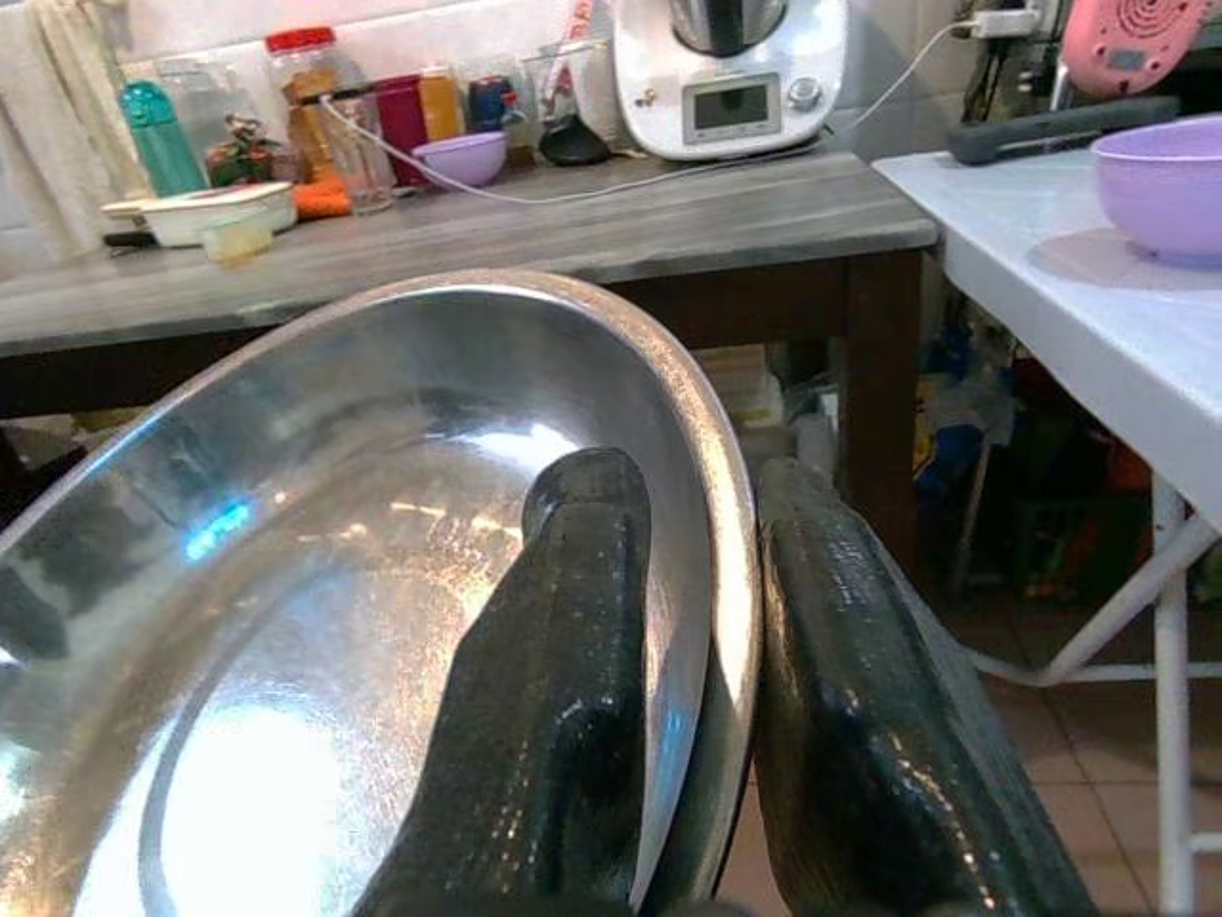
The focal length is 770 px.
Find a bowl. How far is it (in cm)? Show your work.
Pixel: (472, 157)
Opposite edges: (430, 167), (504, 156)
Apparent span = sqrt((504 - 430)^2 + (167 - 156)^2) = 75 px
Real span ≈ 10.4 cm
Depth = focal length * real span / apparent span = 770 * 10.4 / 75 = 106.8 cm
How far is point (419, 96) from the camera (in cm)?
115.4
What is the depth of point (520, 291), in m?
0.14
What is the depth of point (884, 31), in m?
1.12
